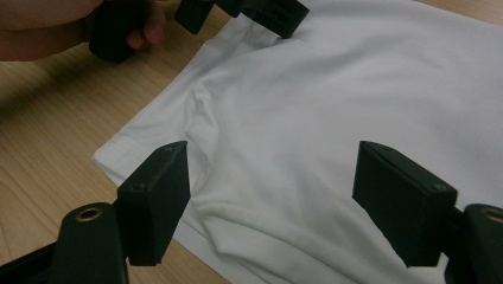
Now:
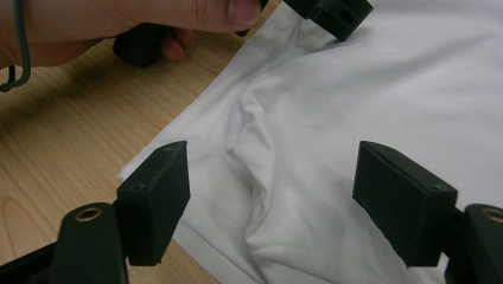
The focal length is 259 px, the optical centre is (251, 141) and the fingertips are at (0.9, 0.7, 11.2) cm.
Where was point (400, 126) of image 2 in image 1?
[334, 110]
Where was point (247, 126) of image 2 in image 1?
[199, 112]
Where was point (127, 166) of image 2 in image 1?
[100, 149]
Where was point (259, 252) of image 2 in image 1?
[201, 208]
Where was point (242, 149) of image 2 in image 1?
[195, 131]
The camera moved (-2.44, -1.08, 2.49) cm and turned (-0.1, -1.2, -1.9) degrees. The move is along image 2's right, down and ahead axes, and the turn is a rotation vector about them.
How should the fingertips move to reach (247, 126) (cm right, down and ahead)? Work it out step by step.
Same point in image 1: (199, 112)
Lens distortion: small
With the camera's turn undone = (199, 112) rotated by (0.1, 1.2, 1.9) degrees = (206, 110)
Parallax in x = 206 - 247 = -41 px
Pixels from centre = 206 - 251 = -45 px
Depth = (focal length * move right - pixels from centre * move ahead) / parallax = (259 * (-2.44) - (-45) * 2.49) / (-41) = (-631.96 - (-112.05)) / (-41) = -519.91 / (-41) = 12.7 cm
Right of the camera = (x - centre x) * depth / focal length = (247 - 251) * 12.7 / 259 = -0.2 cm
Down from the camera = (y - centre y) * depth / focal length = (126 - 141) * 12.7 / 259 = -0.7 cm
From the fingertips = (right, down, depth) - fingertips = (-0.2, -0.7, 12.7) - (0.9, 0.7, 11.2) = (-1.1, -1.4, 1.5) cm
If I closed now, would that point be between the fingertips? no
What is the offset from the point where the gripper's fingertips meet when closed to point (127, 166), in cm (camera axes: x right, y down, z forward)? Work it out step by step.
Same point in image 1: (100, 149)
Lens distortion: small
With the camera's turn undone = (100, 149) rotated by (0.1, 1.2, 1.9) degrees = (107, 144)
Parallax in y = 144 - 166 = -22 px
Pixels from centre = 144 - 141 = 3 px
Depth = (focal length * move down - pixels from centre * move ahead) / parallax = (259 * (-1.08) - 3 * 2.49) / (-22) = (-279.72 - 7.47) / (-22) = -287.19 / (-22) = 13.1 cm
Right of the camera = (x - centre x) * depth / focal length = (127 - 251) * 13.1 / 259 = -6.3 cm
Down from the camera = (y - centre y) * depth / focal length = (166 - 141) * 13.1 / 259 = 1.3 cm
From the fingertips = (right, down, depth) - fingertips = (-6.3, 1.3, 13.1) - (0.9, 0.7, 11.2) = (-7.2, 0.6, 1.9) cm
If I closed now, would that point be between the fingertips? no
